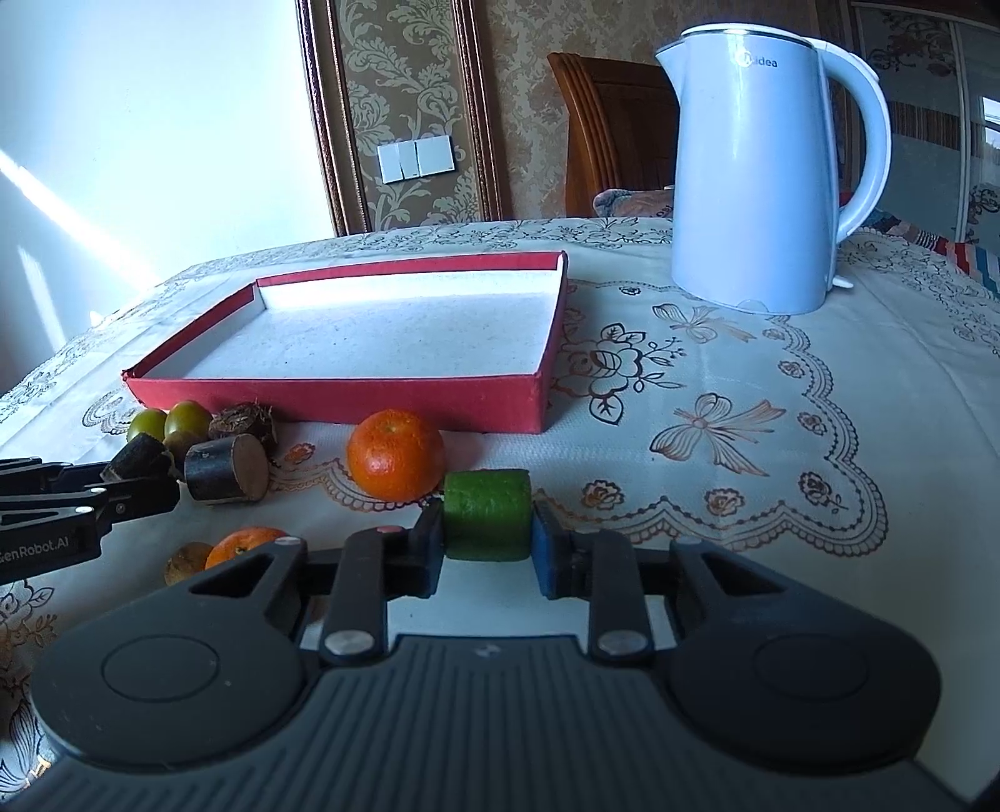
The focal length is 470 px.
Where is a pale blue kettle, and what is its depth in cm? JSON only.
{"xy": [764, 155], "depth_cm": 26.4}
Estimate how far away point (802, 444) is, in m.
0.19
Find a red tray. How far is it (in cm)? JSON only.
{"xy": [349, 400], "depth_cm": 23.5}
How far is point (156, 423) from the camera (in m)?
0.24
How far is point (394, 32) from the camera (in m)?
0.79
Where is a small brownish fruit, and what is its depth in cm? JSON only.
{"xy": [188, 561], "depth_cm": 15.6}
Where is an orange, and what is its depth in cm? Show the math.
Pixel: (395, 451)
Endpoints: (346, 455), (445, 455)
Size in pixels = 445 − 346 = 99 px
True size ≈ 4.3 cm
Distance from the camera = focal length × true size / size in pixels = 470 × 4.3 / 99 = 20.4 cm
